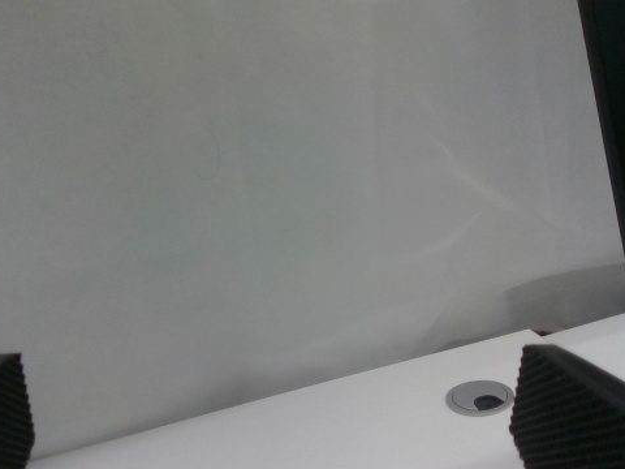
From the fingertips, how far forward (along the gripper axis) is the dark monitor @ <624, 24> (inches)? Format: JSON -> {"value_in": 12.8}
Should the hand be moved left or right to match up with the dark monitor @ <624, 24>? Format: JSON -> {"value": "right"}
